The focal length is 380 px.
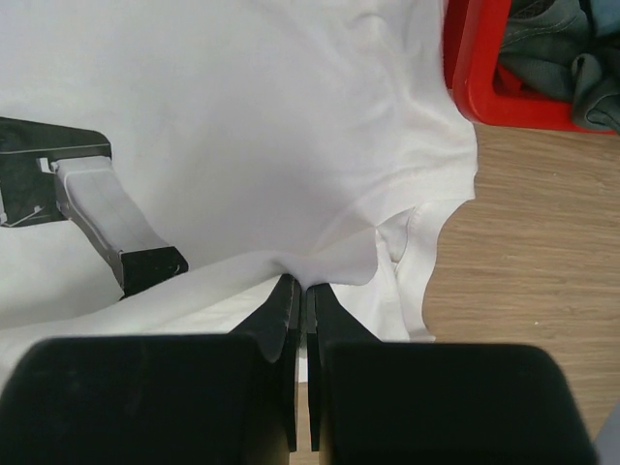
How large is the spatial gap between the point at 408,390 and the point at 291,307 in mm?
70

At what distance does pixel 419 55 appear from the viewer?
9.47 inches

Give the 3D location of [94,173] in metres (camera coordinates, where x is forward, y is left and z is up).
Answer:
(0.223, 0.129, 0.034)

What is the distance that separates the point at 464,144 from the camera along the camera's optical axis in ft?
0.890

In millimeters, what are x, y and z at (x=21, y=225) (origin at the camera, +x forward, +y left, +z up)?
(224, 173, 4)

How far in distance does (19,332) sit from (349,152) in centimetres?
24.6

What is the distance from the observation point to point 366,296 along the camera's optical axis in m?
0.294

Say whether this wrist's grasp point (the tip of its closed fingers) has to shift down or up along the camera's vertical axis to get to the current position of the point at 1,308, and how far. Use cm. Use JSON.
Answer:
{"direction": "down", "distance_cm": 3.1}

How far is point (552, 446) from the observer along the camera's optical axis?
0.029 m

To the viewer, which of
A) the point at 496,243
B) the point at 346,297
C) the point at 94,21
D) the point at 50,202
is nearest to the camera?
the point at 94,21

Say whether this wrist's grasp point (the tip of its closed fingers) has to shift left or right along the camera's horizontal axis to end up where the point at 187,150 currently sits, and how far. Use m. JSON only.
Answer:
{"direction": "left", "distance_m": 0.073}

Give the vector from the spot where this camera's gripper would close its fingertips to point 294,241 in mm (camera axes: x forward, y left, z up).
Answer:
(123, 10, 11)

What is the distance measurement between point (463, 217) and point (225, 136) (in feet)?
0.626

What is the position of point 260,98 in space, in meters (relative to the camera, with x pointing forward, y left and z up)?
(0.229, 0.031, 0.081)

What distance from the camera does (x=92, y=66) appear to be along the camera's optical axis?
0.202 m

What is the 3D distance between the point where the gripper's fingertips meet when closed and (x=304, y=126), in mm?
126

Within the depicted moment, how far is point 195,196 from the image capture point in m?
0.243

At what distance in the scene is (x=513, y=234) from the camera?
0.317 meters

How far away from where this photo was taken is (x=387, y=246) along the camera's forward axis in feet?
0.944

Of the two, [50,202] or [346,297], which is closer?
[50,202]

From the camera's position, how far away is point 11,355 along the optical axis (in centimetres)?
23.8

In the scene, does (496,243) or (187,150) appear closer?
(187,150)

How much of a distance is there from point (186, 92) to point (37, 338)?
18.5cm

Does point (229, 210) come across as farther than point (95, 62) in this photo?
Yes

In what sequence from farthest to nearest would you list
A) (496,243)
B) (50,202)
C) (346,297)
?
(496,243) > (346,297) > (50,202)

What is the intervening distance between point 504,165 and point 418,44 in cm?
11.6

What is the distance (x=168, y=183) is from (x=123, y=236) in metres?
0.046
